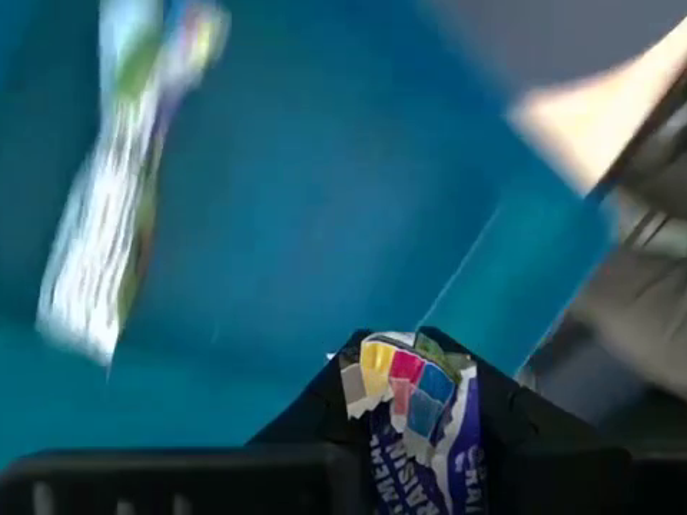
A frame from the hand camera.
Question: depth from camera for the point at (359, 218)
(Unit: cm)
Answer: roughly 23.4 cm

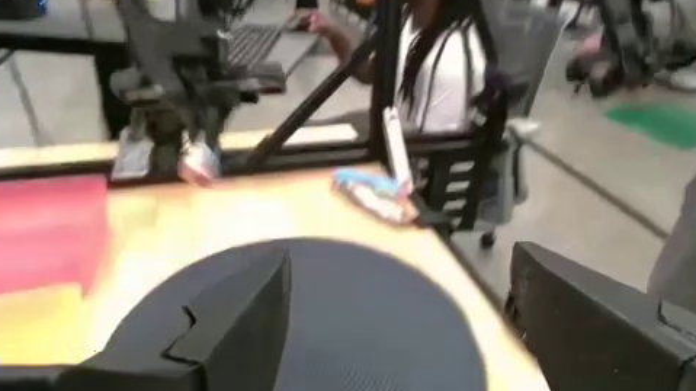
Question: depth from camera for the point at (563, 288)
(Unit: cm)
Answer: roughly 8.4 cm

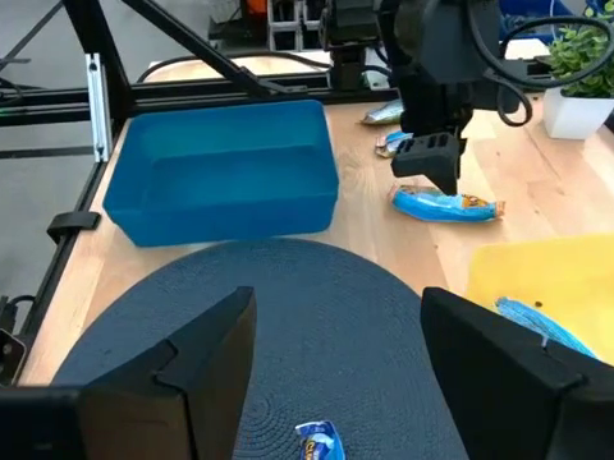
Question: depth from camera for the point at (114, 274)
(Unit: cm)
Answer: roughly 45.2 cm

